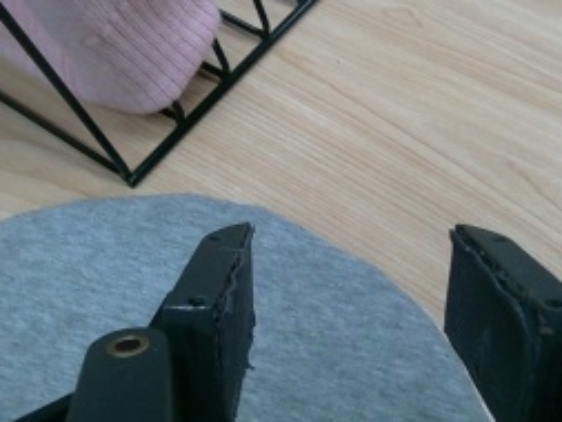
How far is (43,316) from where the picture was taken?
0.16m

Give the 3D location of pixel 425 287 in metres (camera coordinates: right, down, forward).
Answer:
(0.053, 0.028, 0.174)

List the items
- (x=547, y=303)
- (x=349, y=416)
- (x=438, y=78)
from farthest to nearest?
(x=438, y=78), (x=349, y=416), (x=547, y=303)

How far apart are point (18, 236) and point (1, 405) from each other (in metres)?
0.06

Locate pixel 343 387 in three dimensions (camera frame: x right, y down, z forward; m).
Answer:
(0.020, 0.056, 0.150)

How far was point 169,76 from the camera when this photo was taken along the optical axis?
190 millimetres

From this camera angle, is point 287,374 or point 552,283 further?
point 287,374

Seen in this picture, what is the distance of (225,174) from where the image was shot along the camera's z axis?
0.20 metres

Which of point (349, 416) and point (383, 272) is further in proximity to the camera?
point (383, 272)

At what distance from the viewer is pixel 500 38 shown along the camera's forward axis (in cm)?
23.7

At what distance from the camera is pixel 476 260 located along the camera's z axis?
0.266 feet

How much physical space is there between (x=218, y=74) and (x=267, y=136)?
0.04 m

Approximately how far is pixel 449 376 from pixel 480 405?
0.044 ft

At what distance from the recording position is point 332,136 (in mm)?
205

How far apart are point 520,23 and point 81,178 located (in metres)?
0.22

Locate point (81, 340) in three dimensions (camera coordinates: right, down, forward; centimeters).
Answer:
(-6.4, 4.2, 15.8)

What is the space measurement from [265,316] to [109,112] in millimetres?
112

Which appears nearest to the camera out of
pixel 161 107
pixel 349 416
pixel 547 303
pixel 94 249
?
pixel 547 303

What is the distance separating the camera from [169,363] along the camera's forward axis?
0.07 metres

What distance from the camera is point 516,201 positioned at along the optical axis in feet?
0.63

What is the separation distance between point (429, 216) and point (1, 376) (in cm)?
15.8

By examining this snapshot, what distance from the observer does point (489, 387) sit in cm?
7.7

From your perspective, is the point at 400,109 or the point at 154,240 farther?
the point at 400,109
